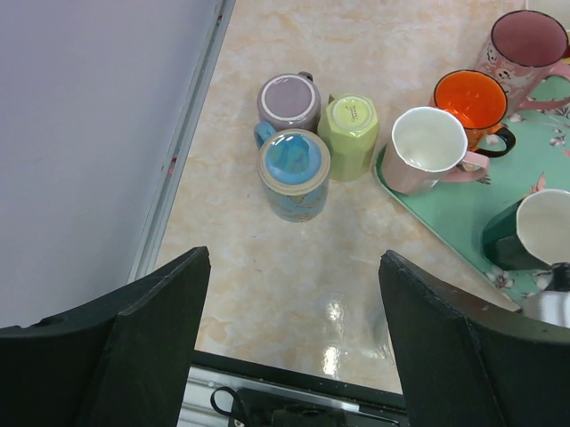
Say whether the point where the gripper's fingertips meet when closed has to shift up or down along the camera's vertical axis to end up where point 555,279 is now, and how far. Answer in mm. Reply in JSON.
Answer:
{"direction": "down", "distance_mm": 28}

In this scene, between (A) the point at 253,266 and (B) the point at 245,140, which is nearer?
(A) the point at 253,266

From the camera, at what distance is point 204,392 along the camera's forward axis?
43.1 cm

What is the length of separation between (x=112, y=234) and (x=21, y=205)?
151 mm

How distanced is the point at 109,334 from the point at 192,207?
44.8 cm

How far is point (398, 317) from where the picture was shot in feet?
0.390

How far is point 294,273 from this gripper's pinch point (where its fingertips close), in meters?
0.325

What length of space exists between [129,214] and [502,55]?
0.534 meters

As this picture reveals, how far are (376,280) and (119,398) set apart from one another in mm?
415

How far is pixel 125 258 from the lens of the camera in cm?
51.6

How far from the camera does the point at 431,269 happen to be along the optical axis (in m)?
0.458

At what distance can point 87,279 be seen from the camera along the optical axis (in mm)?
446

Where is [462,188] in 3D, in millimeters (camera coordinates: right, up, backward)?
(242, 36, -484)

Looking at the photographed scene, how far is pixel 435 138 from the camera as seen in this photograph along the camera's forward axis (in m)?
0.400

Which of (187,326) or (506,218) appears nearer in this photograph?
(187,326)

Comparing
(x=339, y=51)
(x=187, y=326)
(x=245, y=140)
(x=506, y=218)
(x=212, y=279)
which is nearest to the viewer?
(x=187, y=326)

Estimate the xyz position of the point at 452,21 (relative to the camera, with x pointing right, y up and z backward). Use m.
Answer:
(0.273, 0.322, -0.575)

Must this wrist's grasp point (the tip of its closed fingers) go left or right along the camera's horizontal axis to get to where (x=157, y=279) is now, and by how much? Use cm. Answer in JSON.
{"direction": "left", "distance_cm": 4.1}

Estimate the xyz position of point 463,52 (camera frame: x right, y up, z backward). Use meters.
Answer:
(0.281, 0.262, -0.555)

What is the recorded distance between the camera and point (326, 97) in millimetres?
546

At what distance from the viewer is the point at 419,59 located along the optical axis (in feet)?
1.827

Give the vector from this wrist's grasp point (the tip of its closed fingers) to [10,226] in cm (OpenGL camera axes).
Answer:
(-26.6, 0.7, -17.7)

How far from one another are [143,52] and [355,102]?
306 mm

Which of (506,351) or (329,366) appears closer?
(506,351)

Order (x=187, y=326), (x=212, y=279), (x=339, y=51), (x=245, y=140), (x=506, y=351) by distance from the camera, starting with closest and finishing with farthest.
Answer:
(x=506, y=351) → (x=187, y=326) → (x=212, y=279) → (x=245, y=140) → (x=339, y=51)

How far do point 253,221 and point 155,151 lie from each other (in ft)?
0.678

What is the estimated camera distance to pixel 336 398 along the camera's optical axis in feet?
1.378
